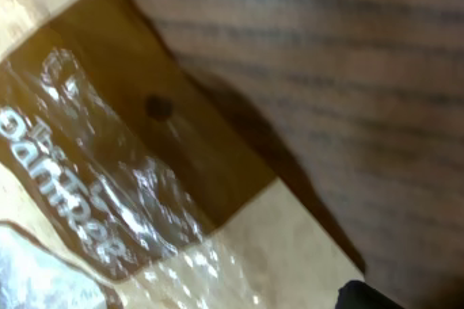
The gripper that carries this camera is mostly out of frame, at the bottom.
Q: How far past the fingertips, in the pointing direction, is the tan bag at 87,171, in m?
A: ~0.033 metres
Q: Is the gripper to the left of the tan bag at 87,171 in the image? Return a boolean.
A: False
